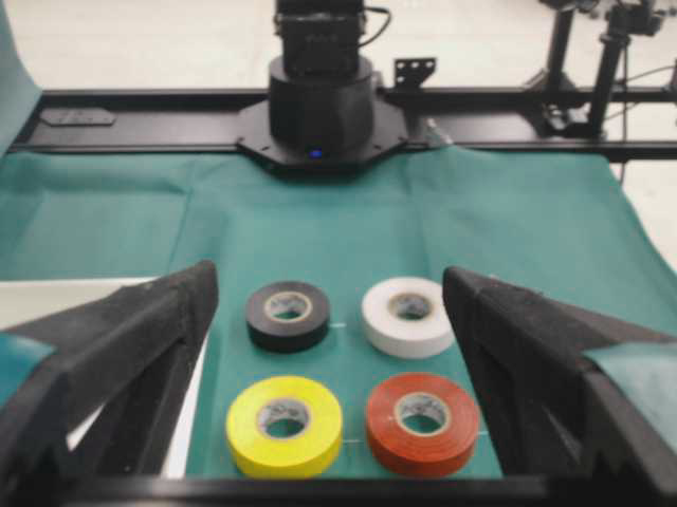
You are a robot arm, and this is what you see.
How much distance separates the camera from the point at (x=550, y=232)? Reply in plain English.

Estimated at 66.1 centimetres.

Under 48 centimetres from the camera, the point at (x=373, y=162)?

No

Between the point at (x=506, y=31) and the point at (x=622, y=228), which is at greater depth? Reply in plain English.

Farther: the point at (x=506, y=31)

